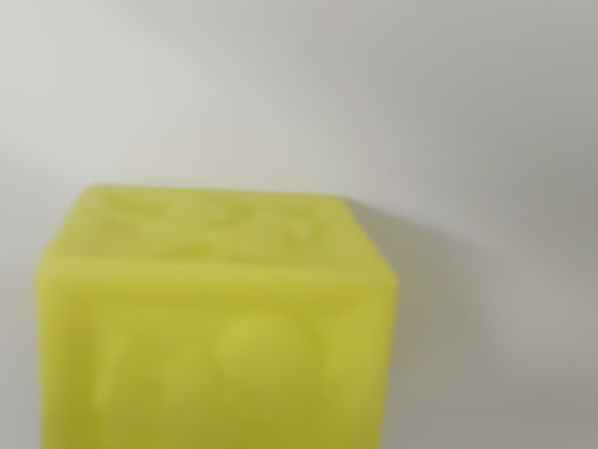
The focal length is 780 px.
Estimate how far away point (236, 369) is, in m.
0.12
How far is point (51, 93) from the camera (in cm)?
15.9
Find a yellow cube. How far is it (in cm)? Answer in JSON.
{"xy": [216, 324], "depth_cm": 11.9}
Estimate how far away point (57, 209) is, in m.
0.17
